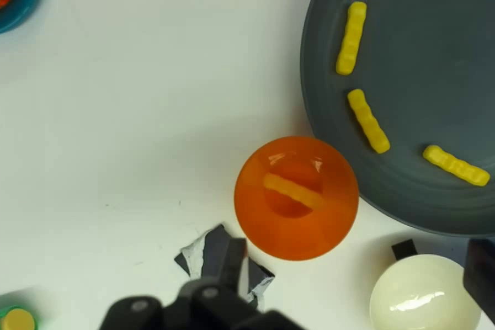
breadth of the orange cup = 77 mm.
the grey plate range from camera = 315 mm.
foreground pick, the orange cup vs the cream bowl = The orange cup.
distance the grey plate located at (451, 83) to the cream bowl located at (425, 300) = 172 mm.
